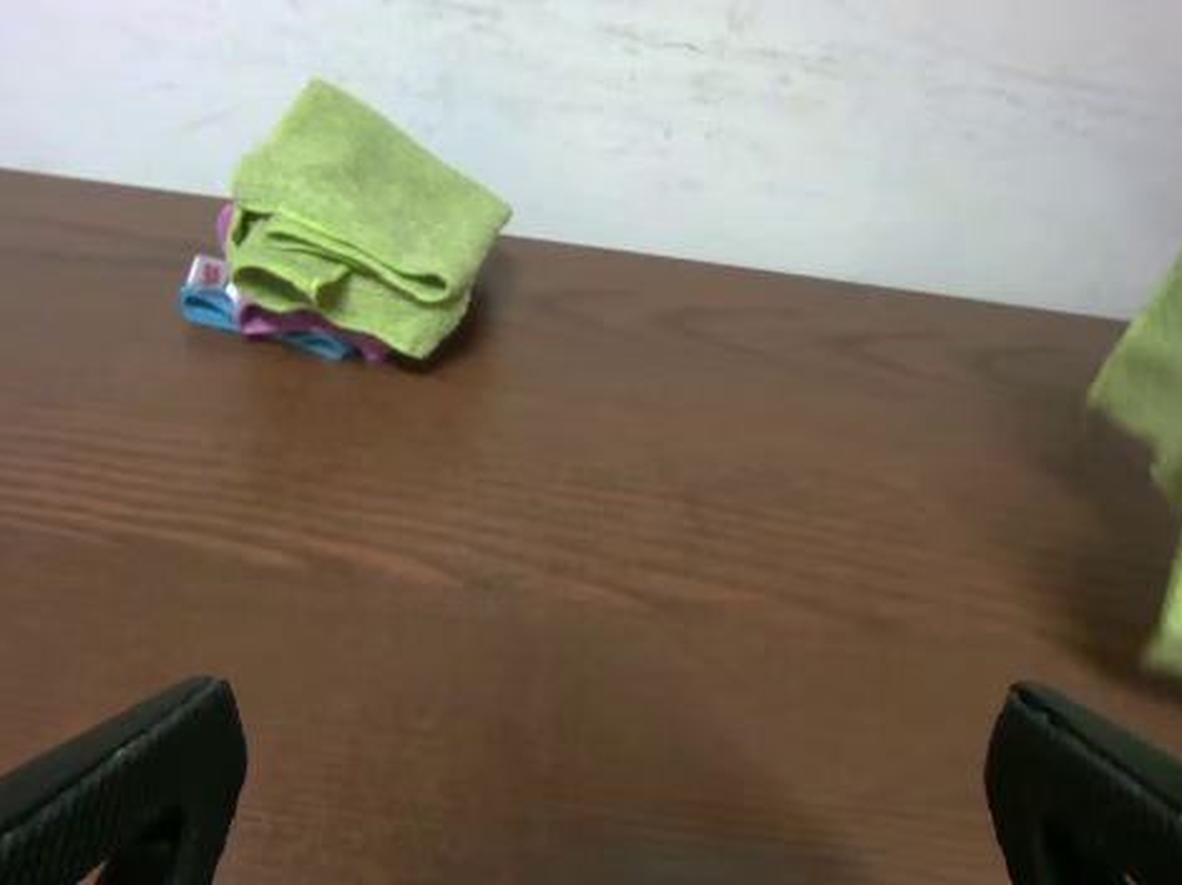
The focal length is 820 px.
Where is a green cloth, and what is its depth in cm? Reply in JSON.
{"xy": [365, 230], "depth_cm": 40.6}
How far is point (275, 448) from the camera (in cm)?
37.6
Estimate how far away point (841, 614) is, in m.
0.337
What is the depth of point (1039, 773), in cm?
8.4
